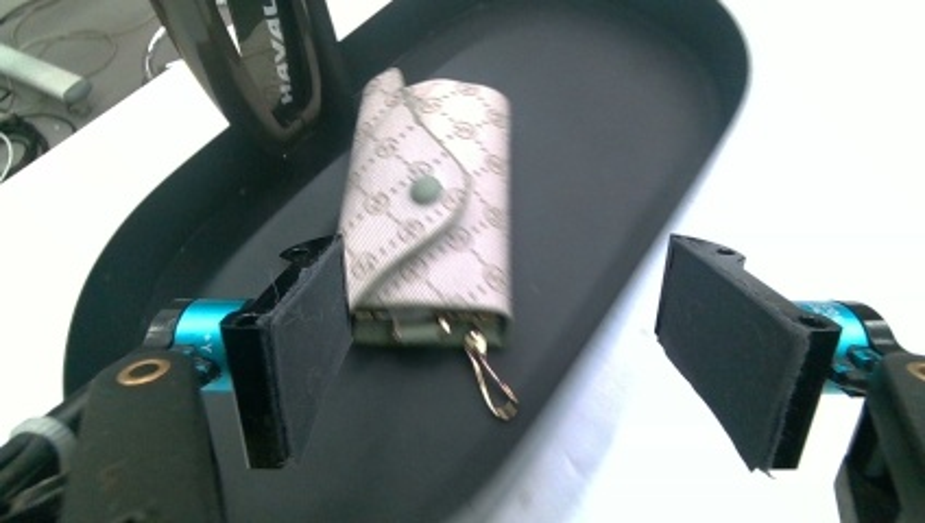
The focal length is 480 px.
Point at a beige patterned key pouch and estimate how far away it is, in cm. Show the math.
Location: (426, 212)
Edge pixels: (341, 222), (507, 222)
Apparent size = 507 - 341 = 166 px
Real size: about 5.8 cm
Distance = focal length * real size / apparent size = 480 * 5.8 / 166 = 16.8 cm
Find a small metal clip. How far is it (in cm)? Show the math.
Location: (476, 345)
Edge pixels: (467, 335), (510, 418)
Apparent size = sqrt((510 - 467)^2 + (418 - 335)^2) = 93 px
Real size: about 3.1 cm
Distance = focal length * real size / apparent size = 480 * 3.1 / 93 = 16.0 cm
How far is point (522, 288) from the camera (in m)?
0.18
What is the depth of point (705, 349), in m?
0.09
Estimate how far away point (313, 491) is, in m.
0.15
